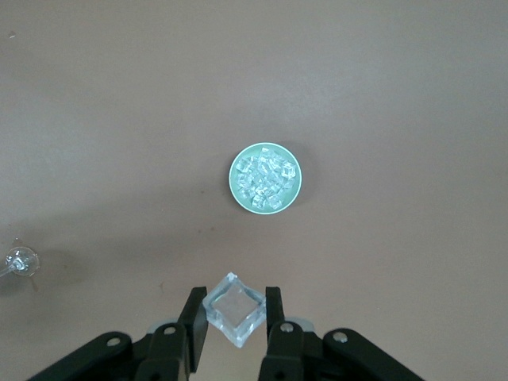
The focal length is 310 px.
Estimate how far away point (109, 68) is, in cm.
58.3
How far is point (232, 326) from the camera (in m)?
0.152
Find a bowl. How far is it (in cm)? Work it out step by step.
Pixel: (252, 150)
Edge pixels: (228, 178), (301, 178)
Apparent size = 301 - 228 = 73 px
True size: about 13.4 cm
Depth = focal length * true size / apparent size = 310 * 13.4 / 73 = 56.9 cm
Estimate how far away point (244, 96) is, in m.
0.590
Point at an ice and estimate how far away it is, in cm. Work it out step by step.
Pixel: (235, 307)
Edge pixels: (214, 288), (256, 327)
Apparent size = sqrt((256 - 214)^2 + (327 - 288)^2) = 57 px
True size: about 2.9 cm
Depth = focal length * true size / apparent size = 310 * 2.9 / 57 = 15.8 cm
